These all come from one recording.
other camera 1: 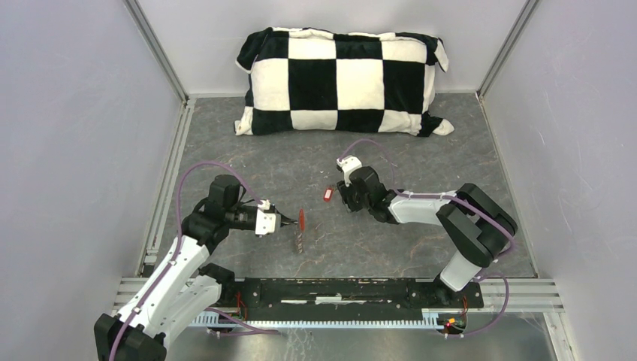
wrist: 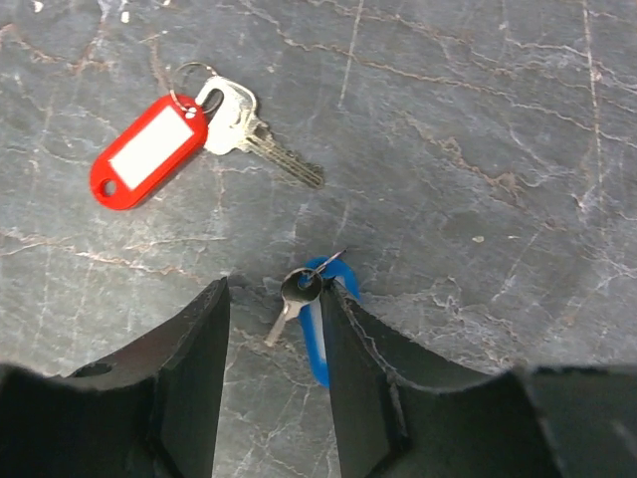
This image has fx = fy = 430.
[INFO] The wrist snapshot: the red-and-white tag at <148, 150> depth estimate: 144 mm
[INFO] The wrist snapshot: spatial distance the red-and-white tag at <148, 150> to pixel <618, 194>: 165 mm
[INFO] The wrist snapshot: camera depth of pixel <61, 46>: 144 mm
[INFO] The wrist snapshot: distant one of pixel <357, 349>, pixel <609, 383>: pixel <357, 349>
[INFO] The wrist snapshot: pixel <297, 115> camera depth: 151 mm
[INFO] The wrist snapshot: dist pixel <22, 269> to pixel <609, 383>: 172 mm
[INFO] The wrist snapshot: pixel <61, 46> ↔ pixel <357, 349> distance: 145 mm
